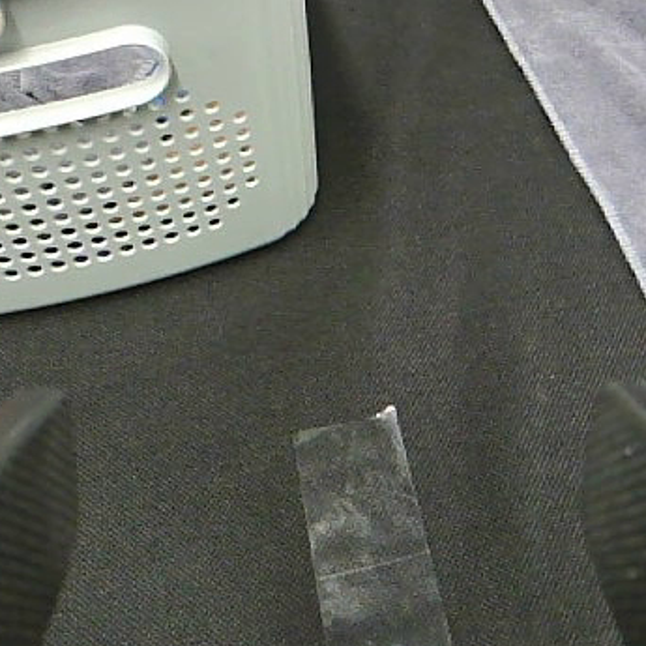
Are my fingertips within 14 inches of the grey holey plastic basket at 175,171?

yes

